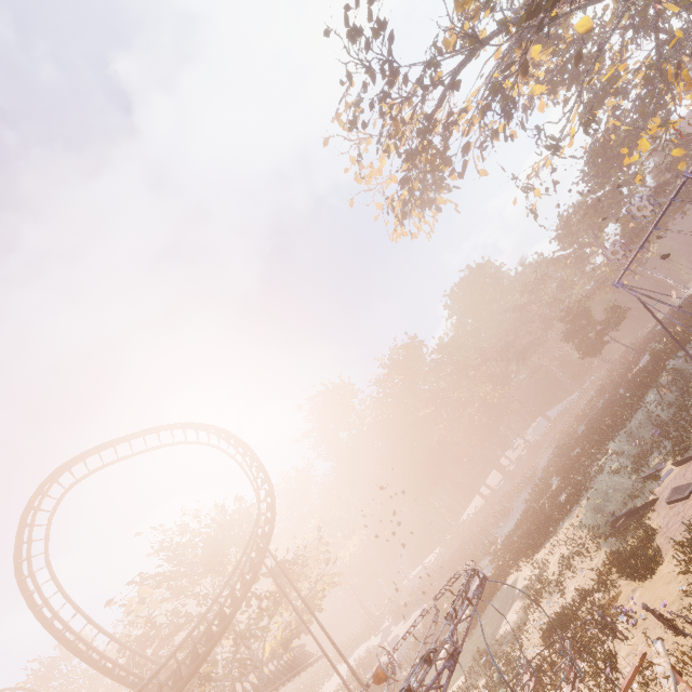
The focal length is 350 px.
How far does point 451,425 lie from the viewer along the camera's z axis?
73.3m

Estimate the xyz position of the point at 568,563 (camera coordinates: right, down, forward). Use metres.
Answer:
(9.64, 9.46, 15.02)

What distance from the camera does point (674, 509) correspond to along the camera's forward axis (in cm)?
1245

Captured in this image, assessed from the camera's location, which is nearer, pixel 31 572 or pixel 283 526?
pixel 31 572

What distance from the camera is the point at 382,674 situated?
10.6 m

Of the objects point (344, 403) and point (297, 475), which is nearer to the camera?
point (297, 475)

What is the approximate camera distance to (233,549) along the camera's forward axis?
30.1 m

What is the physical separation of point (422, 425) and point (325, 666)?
38677 millimetres

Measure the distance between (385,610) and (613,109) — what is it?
2685 inches

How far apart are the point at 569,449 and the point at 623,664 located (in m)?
32.7

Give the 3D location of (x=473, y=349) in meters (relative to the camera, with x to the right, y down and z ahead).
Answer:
(28.76, 0.86, 78.31)

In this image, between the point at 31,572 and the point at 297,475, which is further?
the point at 297,475

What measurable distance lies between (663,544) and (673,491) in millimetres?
2909

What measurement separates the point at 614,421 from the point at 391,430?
144 feet

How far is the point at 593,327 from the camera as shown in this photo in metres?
41.0

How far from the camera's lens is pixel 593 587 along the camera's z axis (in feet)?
40.9

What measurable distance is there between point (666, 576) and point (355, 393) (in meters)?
67.7

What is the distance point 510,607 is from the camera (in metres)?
19.0

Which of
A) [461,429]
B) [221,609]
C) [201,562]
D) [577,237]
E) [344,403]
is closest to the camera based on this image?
[221,609]

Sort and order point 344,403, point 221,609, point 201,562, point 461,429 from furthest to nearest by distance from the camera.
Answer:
point 344,403 → point 461,429 → point 201,562 → point 221,609

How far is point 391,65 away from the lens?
19.3 metres

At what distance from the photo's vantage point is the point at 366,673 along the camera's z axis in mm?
35719

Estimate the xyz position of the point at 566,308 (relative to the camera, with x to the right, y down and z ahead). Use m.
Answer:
(26.17, -4.44, 41.16)
